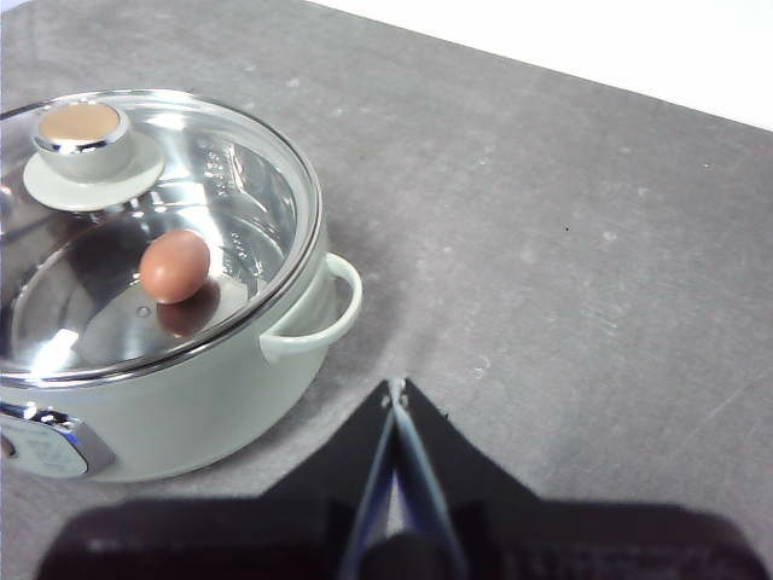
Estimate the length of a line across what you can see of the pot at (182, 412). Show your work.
Actual size ~ 24.9 cm
Edges: (181, 92), (181, 473)
Size in pixels = 473 - 92 = 381 px
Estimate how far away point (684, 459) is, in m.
0.384
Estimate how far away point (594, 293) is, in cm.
47.8
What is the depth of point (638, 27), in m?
0.640
